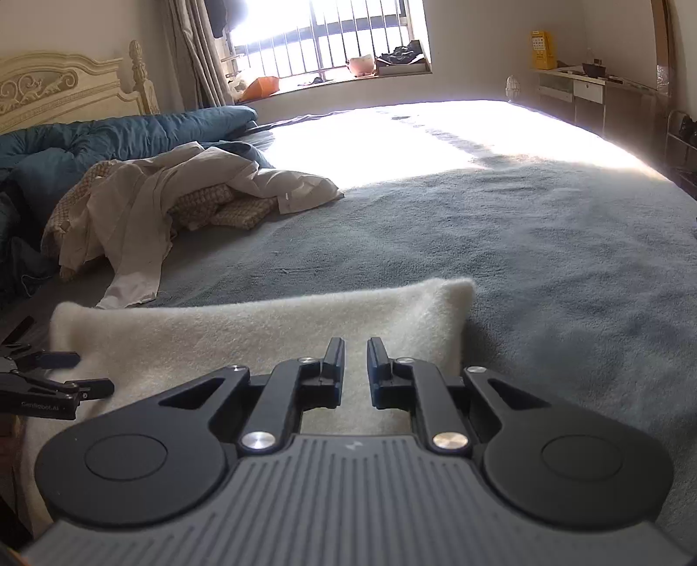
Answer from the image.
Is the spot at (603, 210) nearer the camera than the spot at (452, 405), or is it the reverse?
The spot at (452, 405)

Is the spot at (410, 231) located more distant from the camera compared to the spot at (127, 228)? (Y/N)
N

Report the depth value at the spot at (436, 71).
182 centimeters

